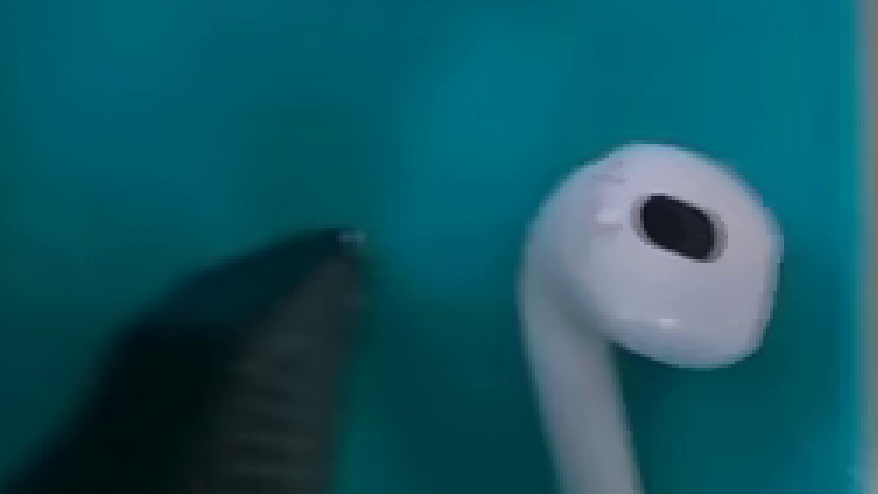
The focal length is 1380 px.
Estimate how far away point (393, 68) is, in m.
0.109
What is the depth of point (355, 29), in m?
0.108
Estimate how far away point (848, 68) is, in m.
0.114
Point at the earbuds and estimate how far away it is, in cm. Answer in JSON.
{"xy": [641, 275], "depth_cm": 10.6}
